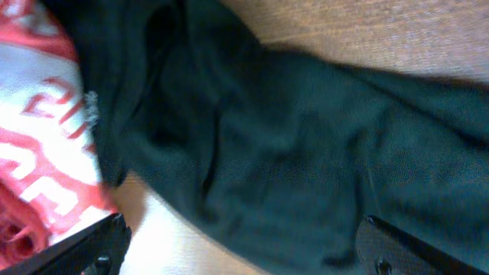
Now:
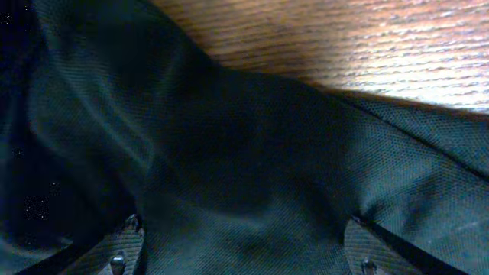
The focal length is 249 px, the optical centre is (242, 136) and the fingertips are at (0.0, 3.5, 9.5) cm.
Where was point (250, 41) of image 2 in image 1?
[284, 35]
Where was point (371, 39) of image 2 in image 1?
[351, 34]
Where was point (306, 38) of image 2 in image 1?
[314, 33]
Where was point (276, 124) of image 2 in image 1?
[294, 81]
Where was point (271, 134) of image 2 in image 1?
[292, 86]
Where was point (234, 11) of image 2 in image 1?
[276, 19]
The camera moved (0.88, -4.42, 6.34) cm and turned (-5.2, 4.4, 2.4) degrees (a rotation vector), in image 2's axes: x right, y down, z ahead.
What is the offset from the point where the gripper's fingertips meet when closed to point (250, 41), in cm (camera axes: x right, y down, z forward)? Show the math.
In image 1: (284, 35)
Lens distortion: small
Without the rotation = (284, 35) rotated by (5.2, -4.4, -2.4) degrees = (261, 7)
Shift in y = 7 − 41 = -34 px
Pixels from centre = 7 − 136 = -129 px
Depth = (focal length × move down − pixels from centre × move ahead) / shift = (249 × (-4.42) − (-129) × 6.34) / (-34) = (-1100.58 − (-817.86)) / (-34) = -282.72 / (-34) = 8.3 cm
Right of the camera = (x − centre x) × depth / focal length = (250 − 242) × 8.3 / 249 = 0.3 cm
Down from the camera = (y − centre y) × depth / focal length = (41 − 136) × 8.3 / 249 = -3.2 cm
Offset = (right, down, depth) − fingertips = (0.3, -3.2, 8.3) − (0.0, 3.5, 9.5) = (0.3, -6.7, -1.2) cm
Between the fingers? no
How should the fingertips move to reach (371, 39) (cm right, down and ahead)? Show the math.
In image 1: (351, 34)
Lens distortion: small
Without the rotation = (351, 34) rotated by (5.2, -4.4, -2.4) degrees = (328, 6)
Shift in x = 328 − 371 = -43 px
Pixels from centre = 328 − 242 = 86 px
Depth = (focal length × move right − pixels from centre × move ahead) / shift = (249 × 0.88 − 86 × 6.34) / (-43) = (219.12 − 545.24) / (-43) = -326.12 / (-43) = 7.6 cm
Right of the camera = (x − centre x) × depth / focal length = (371 − 242) × 7.6 / 249 = 3.9 cm
Down from the camera = (y − centre y) × depth / focal length = (39 − 136) × 7.6 / 249 = -3.0 cm
Offset = (right, down, depth) − fingertips = (3.9, -3.0, 7.6) − (0.0, 3.5, 9.5) = (3.9, -6.5, -1.9) cm
Between the fingers? no
